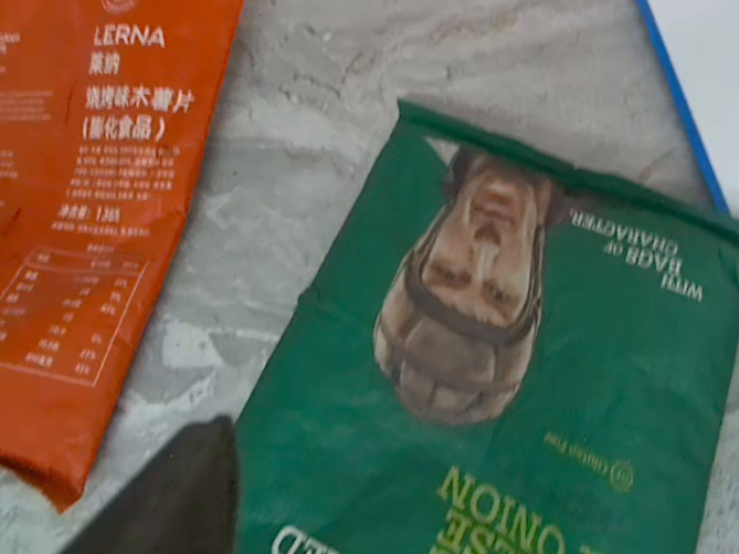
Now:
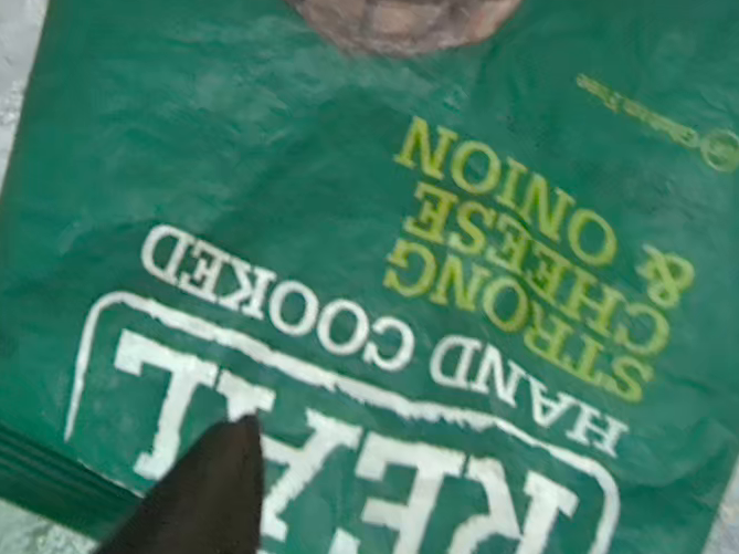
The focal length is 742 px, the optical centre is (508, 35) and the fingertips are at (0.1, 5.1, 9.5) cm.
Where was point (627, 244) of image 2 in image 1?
[571, 547]
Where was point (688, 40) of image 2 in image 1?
[601, 406]
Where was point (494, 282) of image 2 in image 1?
out of view
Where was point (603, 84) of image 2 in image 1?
[558, 436]
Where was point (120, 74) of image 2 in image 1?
[290, 419]
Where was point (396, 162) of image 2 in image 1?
[437, 494]
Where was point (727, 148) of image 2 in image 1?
[624, 474]
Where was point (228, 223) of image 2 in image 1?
[329, 527]
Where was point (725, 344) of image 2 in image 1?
out of view
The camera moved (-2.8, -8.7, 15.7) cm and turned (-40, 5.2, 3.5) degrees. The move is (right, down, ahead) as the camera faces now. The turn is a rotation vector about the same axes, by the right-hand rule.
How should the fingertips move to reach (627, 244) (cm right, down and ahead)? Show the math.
Same point in image 1: (571, 547)
Lens distortion: small, but non-square pixels can throw off triangulation
Depth by eye ≈ 17.2 cm
Right of the camera ≈ 2.8 cm
Down from the camera ≈ 4.5 cm
From the fingertips = (right, down, depth) − fingertips = (2.8, 4.5, 17.2) − (0.1, 5.1, 9.5) = (2.7, -0.6, 7.7) cm
Would closing now pinch that exact spot? no
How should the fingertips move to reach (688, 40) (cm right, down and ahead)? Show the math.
Same point in image 1: (601, 406)
Lens distortion: small, but non-square pixels can throw off triangulation
Depth by eye ≈ 16.3 cm
Right of the camera = (x − centre x) × depth / focal length = (688 − 508) × 16.3 / 742 = 4.0 cm
Down from the camera = (y − centre y) × depth / focal length = (40 − 35) × 16.3 / 742 = 0.1 cm
From the fingertips = (right, down, depth) − fingertips = (4.0, 0.1, 16.3) − (0.1, 5.1, 9.5) = (3.9, -5.0, 6.8) cm
Would closing now pinch that exact spot? no
